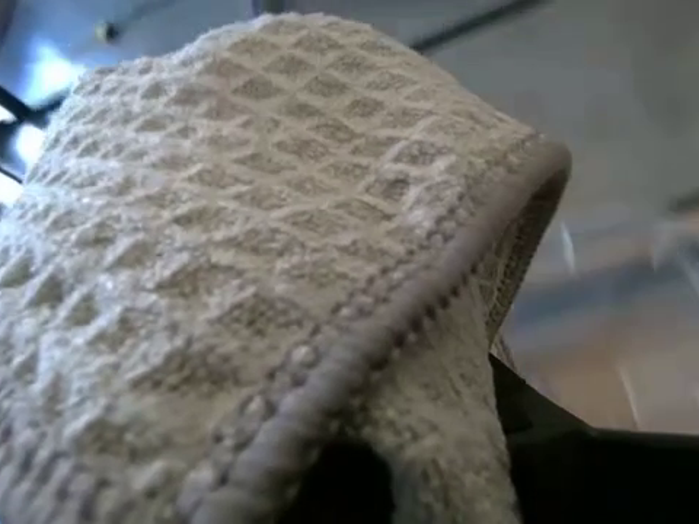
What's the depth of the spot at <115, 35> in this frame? ~2.68 m
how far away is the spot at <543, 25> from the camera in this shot ~1.55 m
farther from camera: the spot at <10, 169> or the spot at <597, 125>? The spot at <10, 169>
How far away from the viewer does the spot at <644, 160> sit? ~1.24 m
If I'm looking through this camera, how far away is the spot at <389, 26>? ~1.84 m
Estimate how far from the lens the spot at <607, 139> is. ~1.31 m
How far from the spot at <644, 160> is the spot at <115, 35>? ~2.72 m
